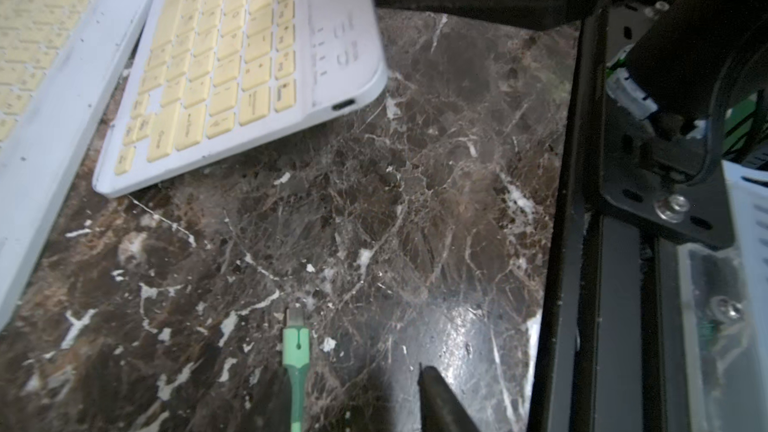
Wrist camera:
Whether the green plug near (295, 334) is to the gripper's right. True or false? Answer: False
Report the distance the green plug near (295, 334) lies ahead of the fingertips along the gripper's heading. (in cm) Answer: 2.6 cm
